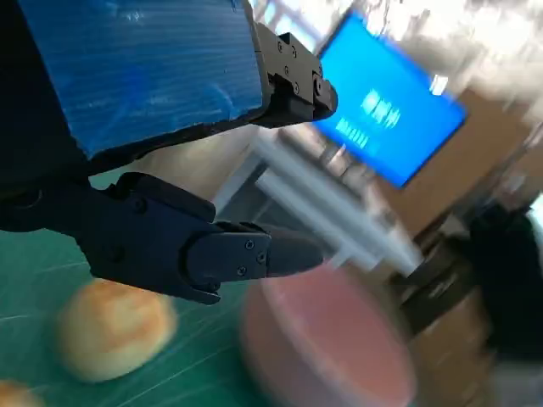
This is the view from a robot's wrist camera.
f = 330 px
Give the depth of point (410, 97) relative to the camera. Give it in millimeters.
1095 mm
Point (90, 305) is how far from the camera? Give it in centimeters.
22.6 cm
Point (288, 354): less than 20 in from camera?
yes
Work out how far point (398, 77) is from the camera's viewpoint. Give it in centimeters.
106.9 cm
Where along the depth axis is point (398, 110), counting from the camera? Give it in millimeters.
1109 mm
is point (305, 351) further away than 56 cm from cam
no
